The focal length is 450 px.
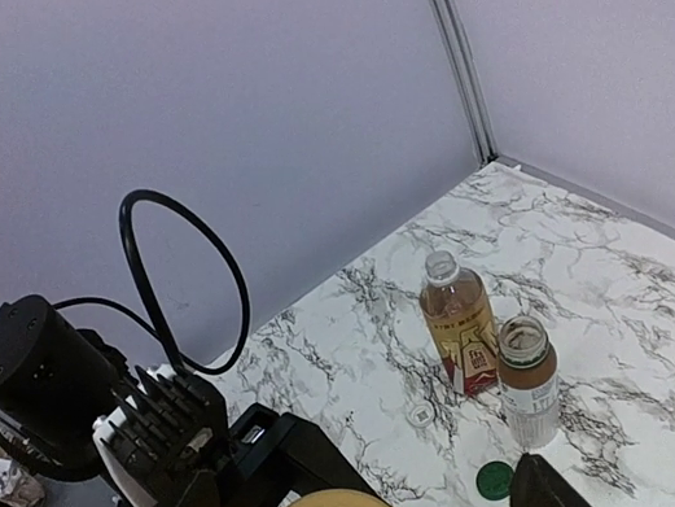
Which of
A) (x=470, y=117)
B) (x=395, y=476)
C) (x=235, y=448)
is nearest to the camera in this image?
(x=235, y=448)

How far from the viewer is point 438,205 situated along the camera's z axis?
2.515 feet

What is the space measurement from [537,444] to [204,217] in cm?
54.2

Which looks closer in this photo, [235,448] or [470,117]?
[235,448]

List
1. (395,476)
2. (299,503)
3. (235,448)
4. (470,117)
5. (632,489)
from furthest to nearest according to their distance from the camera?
(470,117)
(395,476)
(632,489)
(235,448)
(299,503)

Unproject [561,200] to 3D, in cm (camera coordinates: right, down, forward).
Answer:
(35.6, -8.6, 64.7)

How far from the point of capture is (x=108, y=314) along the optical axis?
64.9cm

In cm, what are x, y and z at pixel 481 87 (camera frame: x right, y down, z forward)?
(26.2, -30.6, 75.6)

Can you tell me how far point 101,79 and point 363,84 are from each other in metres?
0.403

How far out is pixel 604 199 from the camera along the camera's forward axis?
61.0 centimetres

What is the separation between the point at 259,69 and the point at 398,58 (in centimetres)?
24.3

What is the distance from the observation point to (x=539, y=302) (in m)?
0.529

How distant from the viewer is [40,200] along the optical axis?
530mm

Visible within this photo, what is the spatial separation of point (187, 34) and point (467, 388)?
0.575 m

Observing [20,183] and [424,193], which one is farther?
[424,193]

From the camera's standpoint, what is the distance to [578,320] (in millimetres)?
482

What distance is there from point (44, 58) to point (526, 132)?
2.498 feet

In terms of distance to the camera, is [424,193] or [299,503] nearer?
[299,503]

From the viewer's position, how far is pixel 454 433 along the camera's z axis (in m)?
0.449

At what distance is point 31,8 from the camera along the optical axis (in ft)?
1.393

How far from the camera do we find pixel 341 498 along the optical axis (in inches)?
4.02

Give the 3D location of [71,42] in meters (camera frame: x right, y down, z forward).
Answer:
(-0.348, -0.277, 0.470)

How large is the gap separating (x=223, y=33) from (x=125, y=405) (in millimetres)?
582
